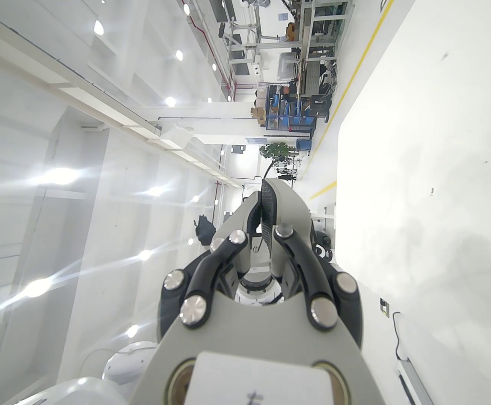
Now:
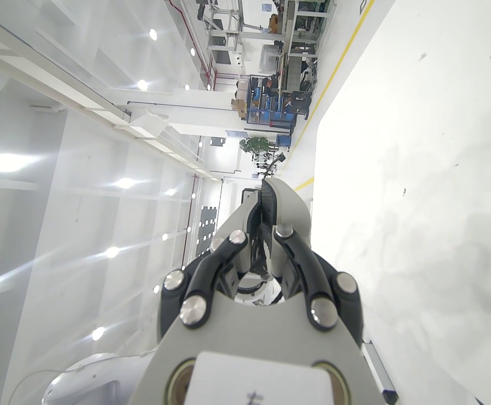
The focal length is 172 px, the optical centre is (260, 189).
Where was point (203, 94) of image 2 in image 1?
[224, 105]
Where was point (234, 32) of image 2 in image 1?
[252, 44]
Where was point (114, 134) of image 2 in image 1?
[147, 147]
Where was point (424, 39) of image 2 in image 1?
[444, 37]
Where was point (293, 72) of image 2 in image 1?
[312, 76]
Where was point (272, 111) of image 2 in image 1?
[291, 116]
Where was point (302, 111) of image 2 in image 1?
[322, 114]
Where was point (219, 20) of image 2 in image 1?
[238, 35]
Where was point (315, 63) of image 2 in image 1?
[334, 65]
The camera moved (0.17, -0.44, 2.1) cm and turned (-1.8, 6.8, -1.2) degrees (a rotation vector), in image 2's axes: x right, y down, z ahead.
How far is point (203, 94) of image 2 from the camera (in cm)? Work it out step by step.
In image 1: (224, 105)
Lens distortion: small
Corrected for the turn = (224, 105) rotated by (1.8, -6.8, 1.2) degrees = (203, 94)
Disparity in x = 203 − 203 = 0 px, too small to triangulate
Depth by eye ≈ 513.3 cm
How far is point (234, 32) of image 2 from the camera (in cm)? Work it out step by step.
In image 1: (252, 44)
Lens distortion: small
Corrected for the turn = (252, 44) rotated by (1.8, -6.8, 1.2) degrees = (234, 32)
Disparity in x = 234 − 234 = 0 px, too small to triangulate
Depth by eye ≈ 354.5 cm
